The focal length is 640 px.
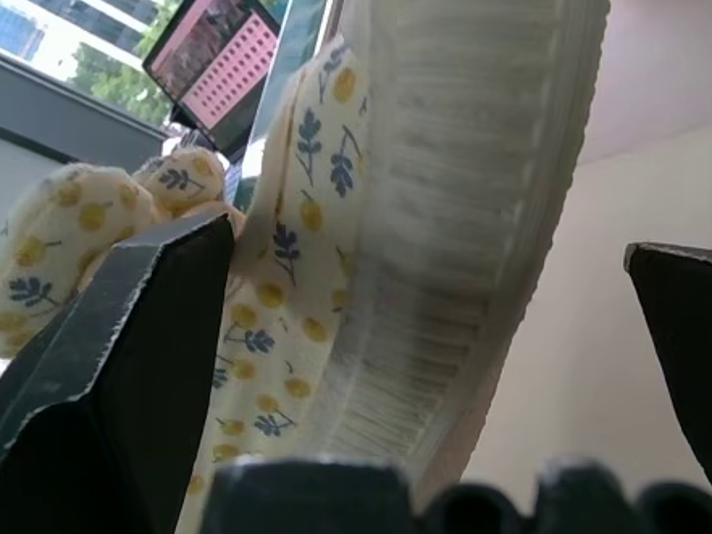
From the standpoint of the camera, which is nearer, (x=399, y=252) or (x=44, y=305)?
(x=399, y=252)

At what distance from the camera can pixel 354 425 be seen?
10.0 centimetres

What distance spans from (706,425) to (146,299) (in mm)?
70

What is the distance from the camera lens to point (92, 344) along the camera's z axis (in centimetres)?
6.2

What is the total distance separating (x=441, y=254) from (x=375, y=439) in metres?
0.03

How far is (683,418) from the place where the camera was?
85mm

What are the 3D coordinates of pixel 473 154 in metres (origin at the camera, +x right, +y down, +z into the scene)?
(0.014, -0.014, 0.075)

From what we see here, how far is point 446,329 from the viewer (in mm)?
86

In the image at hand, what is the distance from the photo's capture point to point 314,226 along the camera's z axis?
0.341 ft

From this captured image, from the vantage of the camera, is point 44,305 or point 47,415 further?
point 44,305

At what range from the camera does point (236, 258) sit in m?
0.12

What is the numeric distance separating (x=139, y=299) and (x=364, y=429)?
0.04 metres

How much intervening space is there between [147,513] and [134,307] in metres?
0.02

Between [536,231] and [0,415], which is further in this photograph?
[536,231]

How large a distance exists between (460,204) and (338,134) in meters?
0.03

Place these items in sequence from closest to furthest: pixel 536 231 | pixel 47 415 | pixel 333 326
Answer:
pixel 47 415
pixel 536 231
pixel 333 326

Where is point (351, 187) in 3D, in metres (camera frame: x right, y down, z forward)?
(-0.001, -0.012, 0.094)

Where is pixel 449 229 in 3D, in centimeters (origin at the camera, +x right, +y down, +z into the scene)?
(1.2, -0.5, 7.9)

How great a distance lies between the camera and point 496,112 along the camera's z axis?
2.86 inches

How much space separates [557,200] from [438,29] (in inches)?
1.02

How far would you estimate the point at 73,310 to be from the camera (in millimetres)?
67

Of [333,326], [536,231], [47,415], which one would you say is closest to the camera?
[47,415]

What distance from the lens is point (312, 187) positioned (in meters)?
0.10
